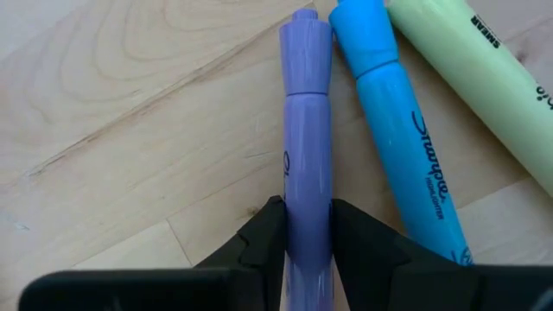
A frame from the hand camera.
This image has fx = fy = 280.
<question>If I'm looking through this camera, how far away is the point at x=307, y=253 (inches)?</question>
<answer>3.5 inches</answer>
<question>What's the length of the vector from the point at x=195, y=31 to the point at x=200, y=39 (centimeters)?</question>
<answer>0.4 centimeters</answer>
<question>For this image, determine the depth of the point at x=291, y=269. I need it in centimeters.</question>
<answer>9.1 centimeters</answer>
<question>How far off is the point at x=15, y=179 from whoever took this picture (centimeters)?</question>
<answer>11.9 centimeters</answer>
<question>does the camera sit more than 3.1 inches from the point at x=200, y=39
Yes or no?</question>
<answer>yes</answer>
